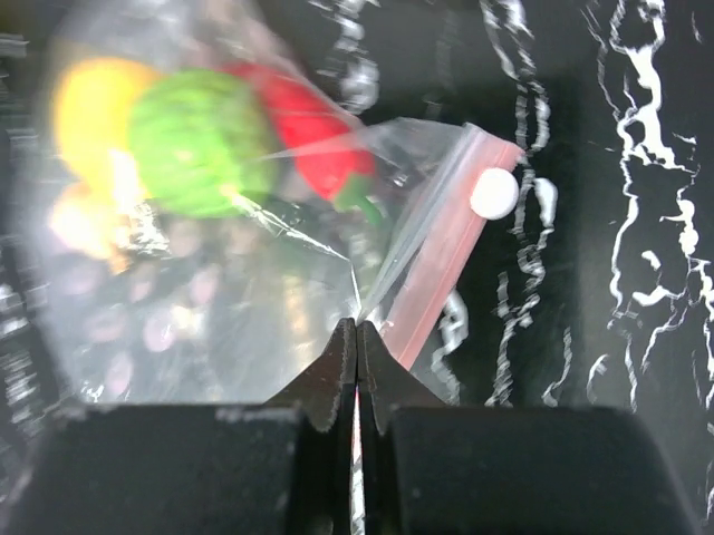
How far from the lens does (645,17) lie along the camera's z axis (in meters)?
0.22

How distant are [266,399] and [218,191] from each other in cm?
15.4

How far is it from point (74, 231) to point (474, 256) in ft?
0.94

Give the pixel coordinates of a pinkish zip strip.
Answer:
[446,269]

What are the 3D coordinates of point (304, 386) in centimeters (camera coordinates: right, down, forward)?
(-1.2, 2.3, 8.9)

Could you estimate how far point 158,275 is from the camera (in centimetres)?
31.1

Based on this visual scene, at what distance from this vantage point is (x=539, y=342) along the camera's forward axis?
256 mm

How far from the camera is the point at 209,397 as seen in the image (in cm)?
31.9

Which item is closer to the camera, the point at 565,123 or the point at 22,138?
the point at 565,123

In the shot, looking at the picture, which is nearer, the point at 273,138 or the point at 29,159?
the point at 273,138

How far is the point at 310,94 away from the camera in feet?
0.83

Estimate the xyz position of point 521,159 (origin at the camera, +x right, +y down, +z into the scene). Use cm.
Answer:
(8.9, -6.3, 24.3)

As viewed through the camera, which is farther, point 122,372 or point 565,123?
point 122,372

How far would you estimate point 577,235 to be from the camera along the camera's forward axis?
242 mm

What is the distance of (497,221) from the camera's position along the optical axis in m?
0.25

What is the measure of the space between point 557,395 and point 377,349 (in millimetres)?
191

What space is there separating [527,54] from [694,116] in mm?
90

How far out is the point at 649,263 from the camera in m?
0.23
